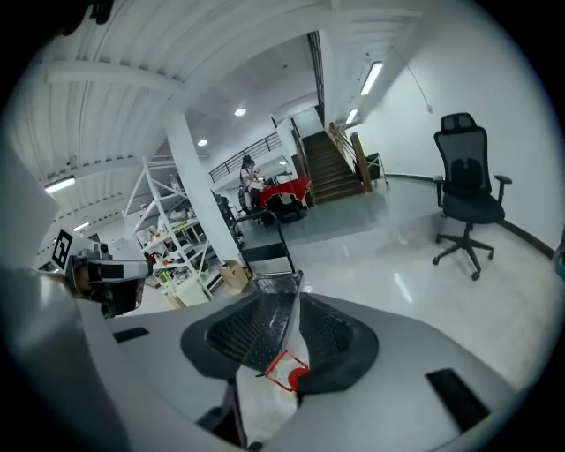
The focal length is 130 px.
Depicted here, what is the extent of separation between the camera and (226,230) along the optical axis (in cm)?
187.7

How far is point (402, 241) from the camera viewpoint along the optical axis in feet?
3.668

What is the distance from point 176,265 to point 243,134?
7713 millimetres

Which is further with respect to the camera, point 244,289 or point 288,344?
point 244,289

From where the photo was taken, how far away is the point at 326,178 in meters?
3.512

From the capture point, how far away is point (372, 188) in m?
2.532

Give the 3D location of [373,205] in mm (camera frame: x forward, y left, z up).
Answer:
(1829, -1480, 371)

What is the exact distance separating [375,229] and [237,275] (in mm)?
1649

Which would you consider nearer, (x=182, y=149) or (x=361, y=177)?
(x=182, y=149)

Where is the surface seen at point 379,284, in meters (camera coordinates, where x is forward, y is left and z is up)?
(0.920, -0.834, -0.469)

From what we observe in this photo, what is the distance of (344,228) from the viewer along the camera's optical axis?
1.515 m

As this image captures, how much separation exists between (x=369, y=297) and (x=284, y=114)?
9.286 metres

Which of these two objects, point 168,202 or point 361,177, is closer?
point 168,202

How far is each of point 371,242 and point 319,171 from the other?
324.0cm

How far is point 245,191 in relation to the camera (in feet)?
9.208

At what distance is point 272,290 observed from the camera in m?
1.138

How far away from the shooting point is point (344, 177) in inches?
124.68

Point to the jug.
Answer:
(283, 371)
